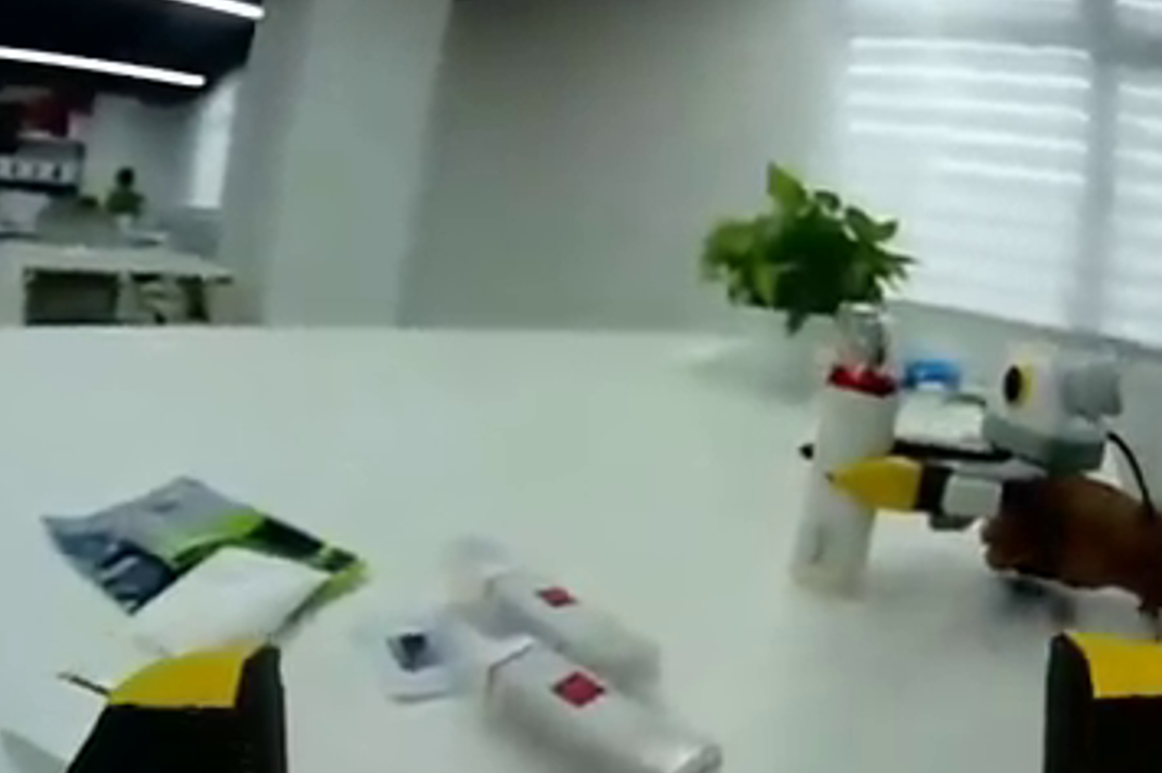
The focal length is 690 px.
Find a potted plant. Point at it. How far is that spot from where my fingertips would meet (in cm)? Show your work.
Where the fingertips would meet: pixel (639, 603), depth: about 12.4 cm
Potted plant: pixel (811, 252), depth: about 111.3 cm
Forward = object depth - fingertip depth = 111.3 - 12.4 = 98.9 cm
Right of the fingertips: about 26.3 cm
Down from the fingertips: about -18.8 cm
Straight-line distance = sqrt(forward^2 + right^2 + down^2) = sqrt(98.9^2 + 26.3^2 + (-18.8)^2) = 104.0 cm
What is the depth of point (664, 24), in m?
3.049
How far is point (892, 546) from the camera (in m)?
0.464
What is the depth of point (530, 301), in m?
3.449
